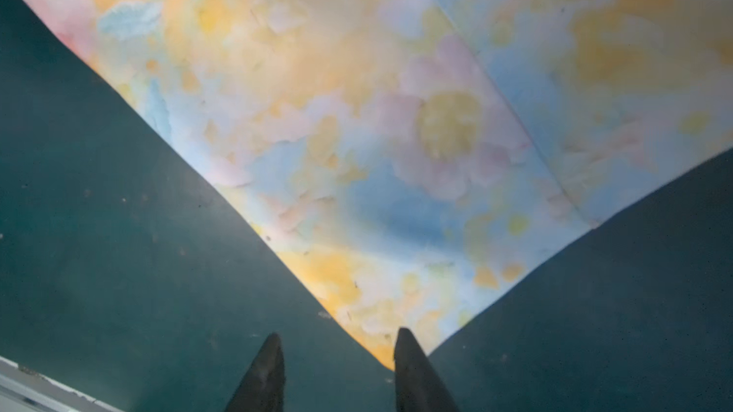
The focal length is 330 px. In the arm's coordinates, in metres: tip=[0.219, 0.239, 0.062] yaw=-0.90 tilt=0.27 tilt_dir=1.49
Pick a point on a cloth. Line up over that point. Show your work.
Cloth: pixel (299, 59)
Spot straight below the gripper: (362, 275)
Offset right in the image ≈ -0.026 m
Offset up in the image ≈ 0.080 m
Image right, in the arm's axes = (cos(yaw), sin(yaw)) = (cos(-0.90), sin(-0.90)) = (0.622, -0.783)
Image up, in the arm's axes = (-sin(yaw), cos(yaw)) = (0.783, 0.622)
Move = offset right * image right + offset up * image up = -0.026 * (0.622, -0.783) + 0.080 * (0.783, 0.622) = (0.046, 0.070) m
Goal = tip + move = (0.219, 0.239) + (0.046, 0.070) = (0.265, 0.309) m
Distance to move = sqrt(0.046^2 + 0.070^2) = 0.084 m
Lined up to begin with (within 0.02 m)? 0.084 >= 0.02, so no
